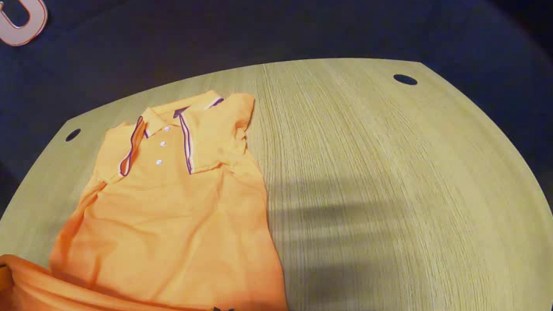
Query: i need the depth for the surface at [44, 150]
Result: 50.7 cm
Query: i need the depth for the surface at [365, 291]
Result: 17.6 cm
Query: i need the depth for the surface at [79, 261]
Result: 20.4 cm
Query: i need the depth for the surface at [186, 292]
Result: 18.3 cm
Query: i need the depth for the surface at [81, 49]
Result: 45.7 cm
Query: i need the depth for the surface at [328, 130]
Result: 35.8 cm
